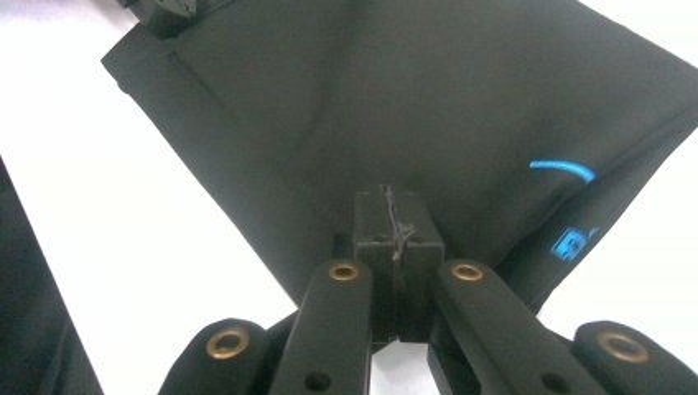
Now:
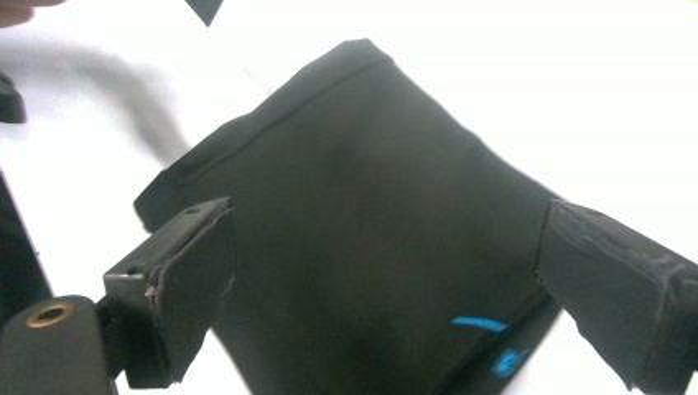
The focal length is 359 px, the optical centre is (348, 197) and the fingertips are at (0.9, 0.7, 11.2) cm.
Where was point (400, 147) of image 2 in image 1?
out of view
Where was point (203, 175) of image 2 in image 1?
[199, 22]
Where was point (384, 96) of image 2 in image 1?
out of view
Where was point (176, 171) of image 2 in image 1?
[163, 21]
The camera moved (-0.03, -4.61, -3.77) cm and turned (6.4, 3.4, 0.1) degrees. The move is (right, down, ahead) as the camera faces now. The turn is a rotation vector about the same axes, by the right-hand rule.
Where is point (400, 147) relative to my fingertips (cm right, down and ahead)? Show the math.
In image 1: out of view, so can't triangulate
Estimated depth ≈ 22.3 cm
Right of the camera = (x - centre x) * depth / focal length = (400 - 348) * 22.3 / 359 = 3.2 cm
Down from the camera = (y - centre y) * depth / focal length = (147 - 197) * 22.3 / 359 = -3.1 cm
Offset = (right, down, depth) - fingertips = (3.2, -3.1, 22.3) - (0.9, 0.7, 11.2) = (2.3, -3.8, 11.1) cm
Would closing now pinch that exact spot? no
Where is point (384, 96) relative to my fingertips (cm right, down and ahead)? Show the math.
In image 1: out of view, so can't triangulate
Estimated depth ≈ 24.1 cm
Right of the camera = (x - centre x) * depth / focal length = (384 - 348) * 24.1 / 359 = 2.4 cm
Down from the camera = (y - centre y) * depth / focal length = (96 - 197) * 24.1 / 359 = -6.8 cm
Offset = (right, down, depth) - fingertips = (2.4, -6.8, 24.1) - (0.9, 0.7, 11.2) = (1.5, -7.5, 12.9) cm
Would closing now pinch that exact spot? no
